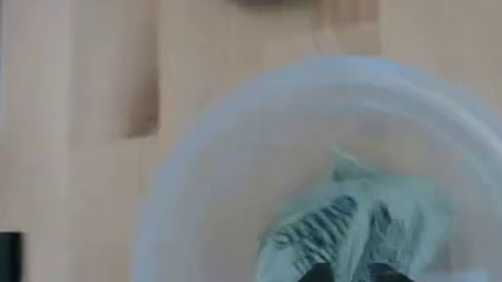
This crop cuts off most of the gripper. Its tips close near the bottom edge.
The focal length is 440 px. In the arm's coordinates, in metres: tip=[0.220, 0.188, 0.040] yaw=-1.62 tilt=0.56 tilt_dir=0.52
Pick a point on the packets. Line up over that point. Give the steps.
Packets: at (345, 232)
Going straight down, the gripper lands at: (380, 272)
Gap right in the picture ≈ -0.008 m
Gap up in the picture ≈ 0.014 m
Picture right, in the arm's axes = (cos(yaw), sin(yaw)) = (cos(-1.62), sin(-1.62)) = (-0.049, -0.999)
Picture up, in the arm's axes = (-sin(yaw), cos(yaw)) = (0.999, -0.049)
Move = gap right × picture right + gap up × picture up = -0.008 × (-0.049, -0.999) + 0.014 × (0.999, -0.049) = (0.014, 0.007) m
Goal = tip + move = (0.220, 0.188) + (0.014, 0.007) = (0.234, 0.195) m
Distance to move = √(0.014² + 0.007²) = 0.016 m
Lined up to begin with (within 0.02 m)? 0.016 < 0.02, so yes
